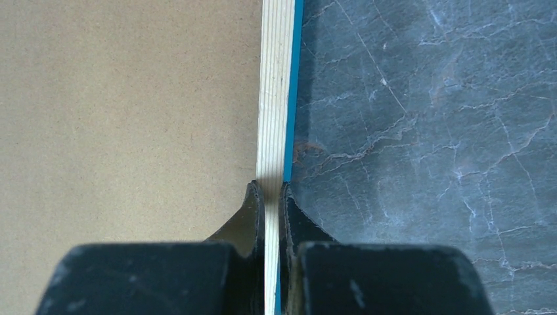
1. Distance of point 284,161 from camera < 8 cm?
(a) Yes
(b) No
b
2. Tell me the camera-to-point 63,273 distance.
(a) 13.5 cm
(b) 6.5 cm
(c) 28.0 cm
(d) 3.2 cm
d
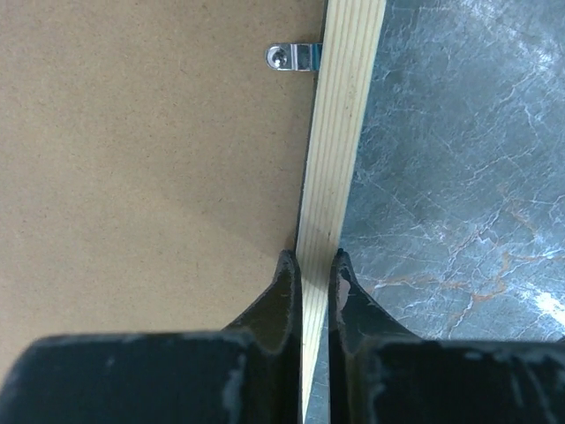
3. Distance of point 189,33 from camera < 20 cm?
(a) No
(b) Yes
b
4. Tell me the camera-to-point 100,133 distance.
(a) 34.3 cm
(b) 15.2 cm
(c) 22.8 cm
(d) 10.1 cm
b
